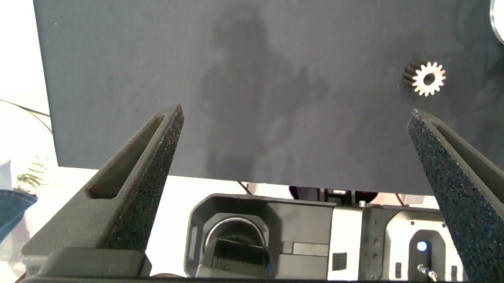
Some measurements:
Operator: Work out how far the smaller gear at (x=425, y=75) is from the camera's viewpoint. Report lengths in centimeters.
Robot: 35.2 centimeters
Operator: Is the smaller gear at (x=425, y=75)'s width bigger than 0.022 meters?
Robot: Yep
